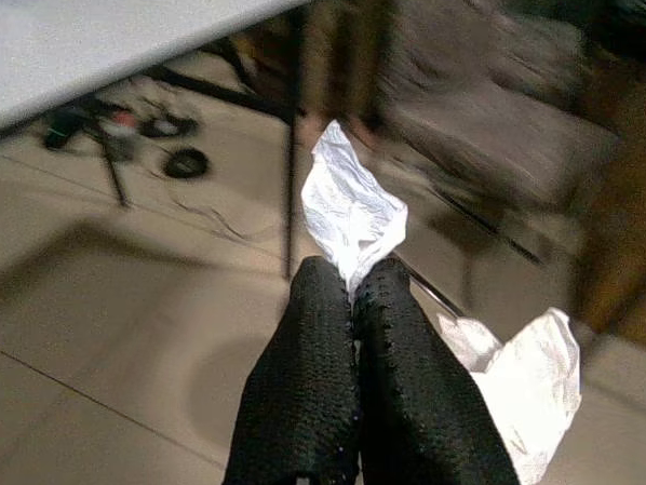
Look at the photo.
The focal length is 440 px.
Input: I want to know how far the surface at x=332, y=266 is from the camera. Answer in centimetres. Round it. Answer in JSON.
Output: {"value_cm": 9}
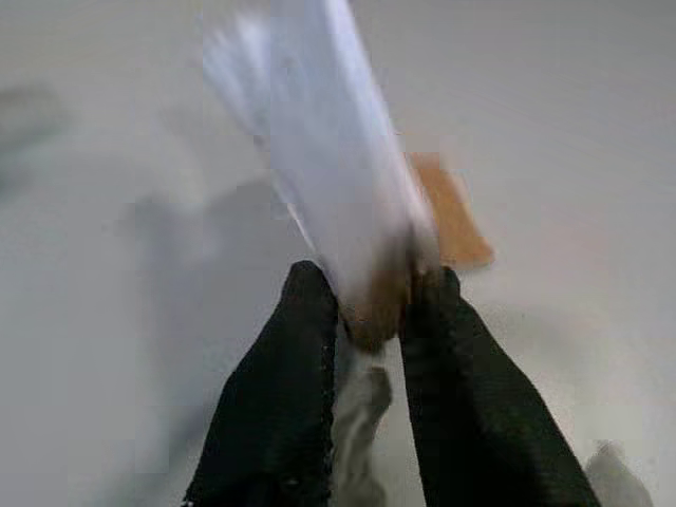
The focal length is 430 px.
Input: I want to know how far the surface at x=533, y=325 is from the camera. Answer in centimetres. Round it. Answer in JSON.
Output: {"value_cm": 13}
